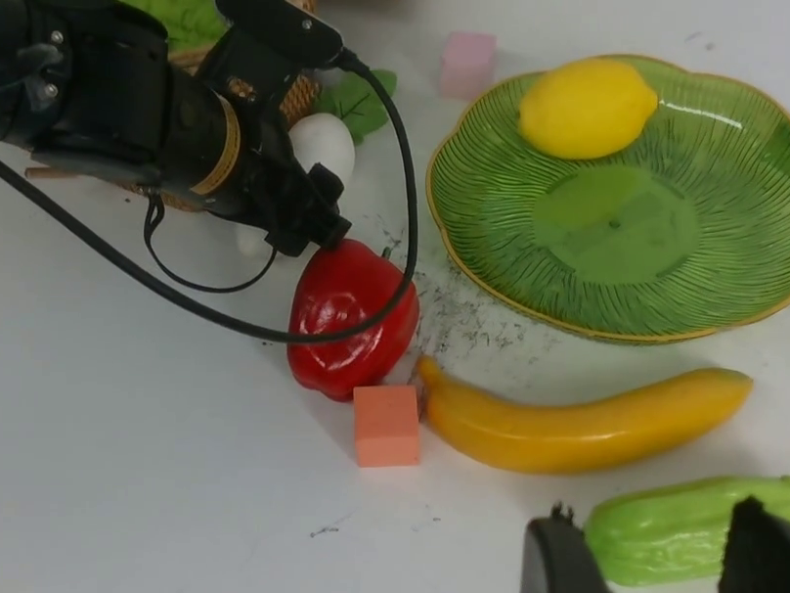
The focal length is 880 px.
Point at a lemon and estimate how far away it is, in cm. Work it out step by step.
Pixel: (591, 104)
Edges: (519, 108), (655, 108)
Apparent span = 655 - 519 = 136 px
Physical span ≈ 8.9 cm
Depth = focal length × physical span / apparent span = 880 × 8.9 / 136 = 57.6 cm
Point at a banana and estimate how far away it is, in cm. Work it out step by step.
Pixel: (603, 433)
Edges: (425, 412), (719, 424)
Apparent span = √((719 - 425)² + (424 - 412)²) = 294 px
Physical span ≈ 16.0 cm
Depth = focal length × physical span / apparent span = 880 × 16.0 / 294 = 47.9 cm
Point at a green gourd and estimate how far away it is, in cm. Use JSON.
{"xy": [656, 531], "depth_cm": 43.0}
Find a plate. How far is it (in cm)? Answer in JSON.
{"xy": [656, 243], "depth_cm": 58.4}
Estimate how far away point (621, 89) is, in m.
0.59
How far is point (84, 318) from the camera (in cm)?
61.0
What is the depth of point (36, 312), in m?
0.62
